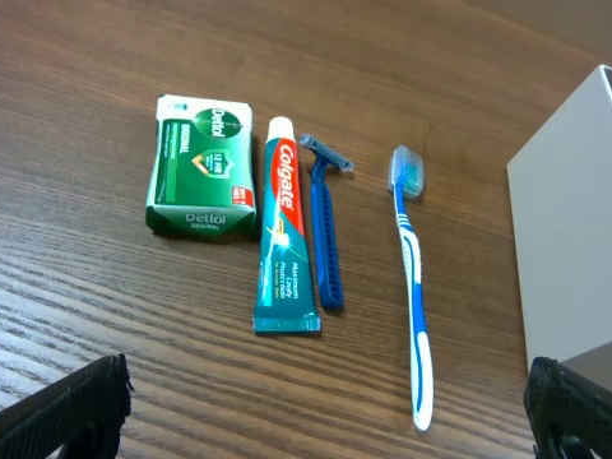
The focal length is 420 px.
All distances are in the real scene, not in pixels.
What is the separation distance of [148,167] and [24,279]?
3.51 inches

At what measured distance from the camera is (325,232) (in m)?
0.249

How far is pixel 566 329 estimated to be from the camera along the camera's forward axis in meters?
0.214

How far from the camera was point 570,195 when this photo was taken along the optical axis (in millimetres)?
242

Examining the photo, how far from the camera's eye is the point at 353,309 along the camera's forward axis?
0.231m

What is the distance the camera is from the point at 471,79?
41.1 centimetres

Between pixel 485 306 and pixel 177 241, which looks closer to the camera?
pixel 177 241

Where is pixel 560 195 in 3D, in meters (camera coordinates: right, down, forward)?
(0.161, -0.021, 0.252)

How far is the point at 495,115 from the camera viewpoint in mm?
384

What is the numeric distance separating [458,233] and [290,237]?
0.127m

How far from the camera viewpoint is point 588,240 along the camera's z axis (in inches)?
8.55

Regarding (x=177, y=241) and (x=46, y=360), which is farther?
(x=177, y=241)

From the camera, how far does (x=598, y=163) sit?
225mm

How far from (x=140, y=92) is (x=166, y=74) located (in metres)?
0.028

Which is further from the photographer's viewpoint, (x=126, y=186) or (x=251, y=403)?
(x=126, y=186)

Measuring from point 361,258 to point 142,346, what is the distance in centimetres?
12.9

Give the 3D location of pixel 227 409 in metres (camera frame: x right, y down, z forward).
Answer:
(-0.035, 0.081, 0.188)

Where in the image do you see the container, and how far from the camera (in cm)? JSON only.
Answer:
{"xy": [584, 230], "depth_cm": 22.2}
